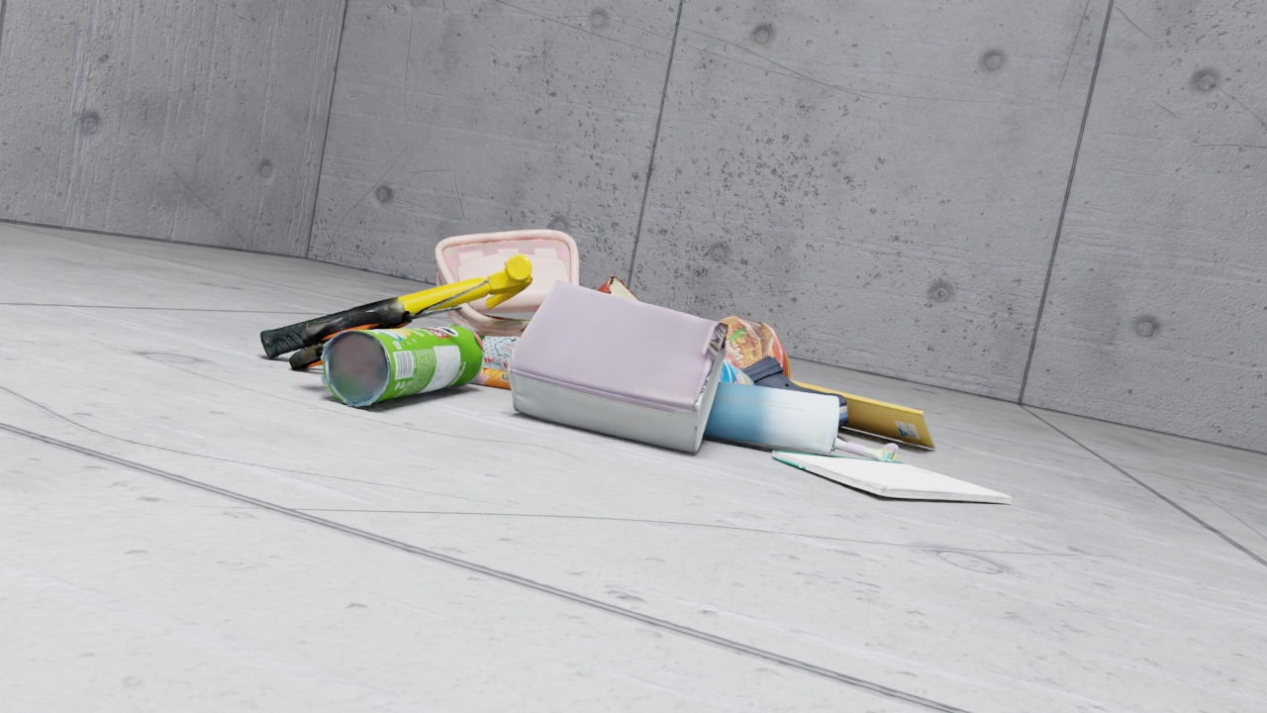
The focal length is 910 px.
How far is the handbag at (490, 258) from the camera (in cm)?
118.8
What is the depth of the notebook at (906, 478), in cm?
95.0
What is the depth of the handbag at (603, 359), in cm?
93.2
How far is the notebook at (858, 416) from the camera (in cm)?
127.8
